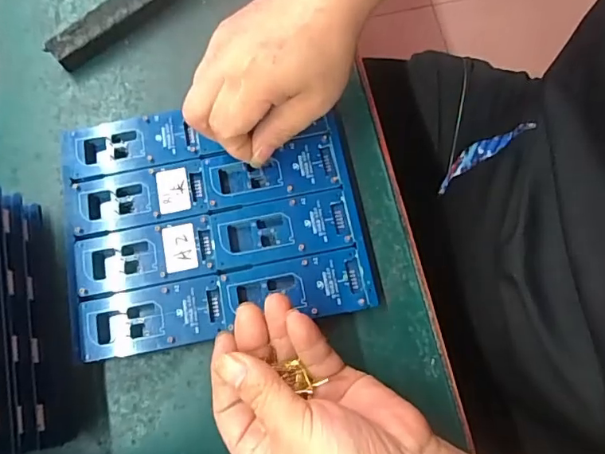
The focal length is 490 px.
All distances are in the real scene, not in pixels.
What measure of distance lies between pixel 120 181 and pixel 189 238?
6.5 centimetres

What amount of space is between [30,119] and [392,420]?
33.3cm

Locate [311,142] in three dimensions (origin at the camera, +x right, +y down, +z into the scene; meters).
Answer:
(0.006, -0.059, 0.337)

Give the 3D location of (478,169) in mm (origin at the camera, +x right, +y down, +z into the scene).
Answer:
(143, -47, 397)

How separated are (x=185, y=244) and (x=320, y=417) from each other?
145mm

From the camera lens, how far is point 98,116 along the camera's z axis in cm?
36.5

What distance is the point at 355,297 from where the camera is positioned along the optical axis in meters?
0.306

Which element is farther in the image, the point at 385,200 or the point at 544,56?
the point at 544,56

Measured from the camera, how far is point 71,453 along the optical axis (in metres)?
0.300

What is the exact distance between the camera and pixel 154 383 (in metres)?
0.310

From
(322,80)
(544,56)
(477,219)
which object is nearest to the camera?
(322,80)

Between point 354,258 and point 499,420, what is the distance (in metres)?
0.234

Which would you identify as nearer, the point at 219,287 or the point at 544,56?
the point at 219,287

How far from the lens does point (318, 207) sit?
12.75 inches

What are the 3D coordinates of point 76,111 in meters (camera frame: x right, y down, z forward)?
(-0.171, -0.087, 0.367)

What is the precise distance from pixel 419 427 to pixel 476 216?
17.5 centimetres

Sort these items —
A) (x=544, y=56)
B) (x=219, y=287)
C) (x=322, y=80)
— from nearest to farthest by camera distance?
(x=322, y=80)
(x=219, y=287)
(x=544, y=56)

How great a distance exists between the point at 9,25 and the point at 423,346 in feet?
1.310

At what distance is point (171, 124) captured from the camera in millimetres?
345

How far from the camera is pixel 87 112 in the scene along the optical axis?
36.7 cm

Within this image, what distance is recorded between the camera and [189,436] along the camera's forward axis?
11.83 inches

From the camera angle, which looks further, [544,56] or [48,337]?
[544,56]

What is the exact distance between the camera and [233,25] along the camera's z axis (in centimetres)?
28.2
